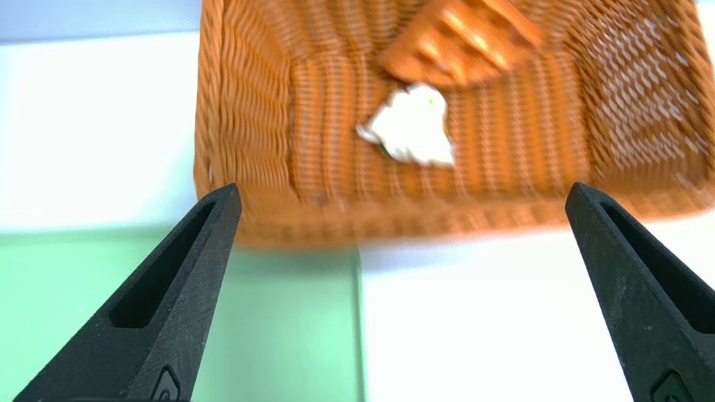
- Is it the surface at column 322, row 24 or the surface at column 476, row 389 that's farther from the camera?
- The surface at column 322, row 24
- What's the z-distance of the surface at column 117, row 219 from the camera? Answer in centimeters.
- 32.3 centimeters
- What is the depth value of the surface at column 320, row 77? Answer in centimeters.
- 34.4 centimeters
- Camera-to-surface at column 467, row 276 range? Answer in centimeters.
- 30.5 centimeters
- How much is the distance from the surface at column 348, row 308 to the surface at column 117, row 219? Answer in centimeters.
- 18.5 centimeters
